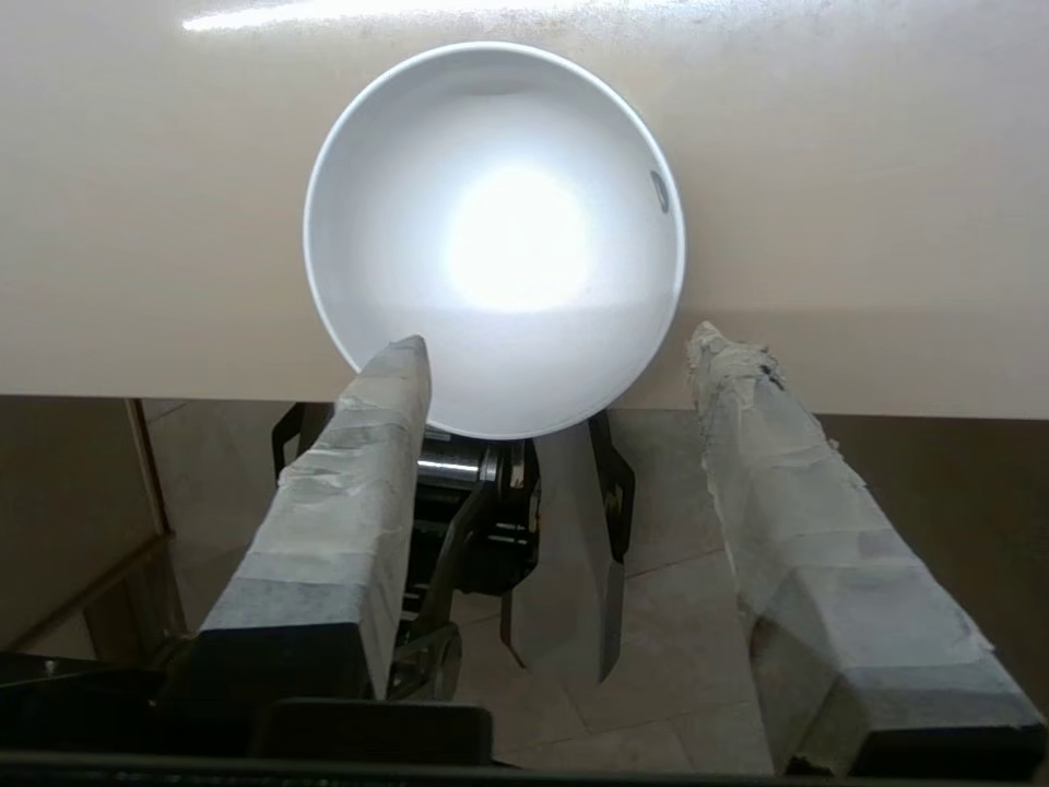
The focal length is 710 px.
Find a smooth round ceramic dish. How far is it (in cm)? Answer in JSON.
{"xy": [493, 231], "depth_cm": 25.4}
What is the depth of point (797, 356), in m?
0.26
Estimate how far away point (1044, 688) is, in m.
0.34
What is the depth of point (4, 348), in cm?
34.7
